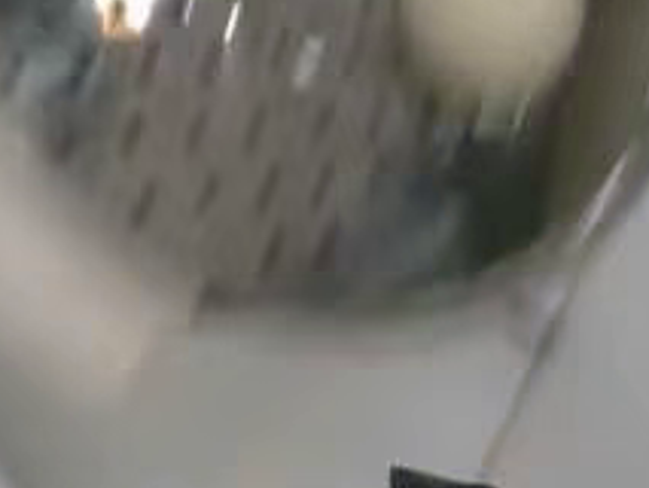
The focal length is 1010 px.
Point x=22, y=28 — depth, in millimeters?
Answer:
Depth: 317 mm.
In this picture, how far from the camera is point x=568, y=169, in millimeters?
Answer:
390 mm.
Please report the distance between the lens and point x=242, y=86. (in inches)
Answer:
About 14.4 in from the camera.
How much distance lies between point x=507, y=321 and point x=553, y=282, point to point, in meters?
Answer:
I get 0.045 m.
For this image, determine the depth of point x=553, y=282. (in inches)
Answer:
It's roughly 25.8 in from the lens.
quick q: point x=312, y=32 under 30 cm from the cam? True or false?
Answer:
false
